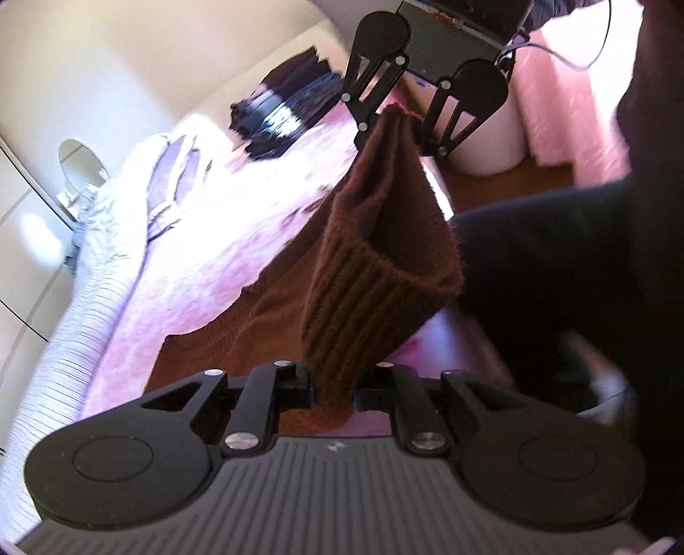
camera range to the surface at (88, 384) - 58 centimeters
distance camera to the surface at (548, 260) - 28 centimeters
sensor-to-surface at (521, 121) distance - 83 centimeters
the surface at (550, 198)-to-surface at (75, 293) depth gap - 75 centimeters
viewer distance to the surface at (210, 131) - 118 centimeters
camera-to-surface at (240, 97) distance - 112 centimeters
line length the surface at (210, 131) to the surface at (550, 198) - 127 centimeters
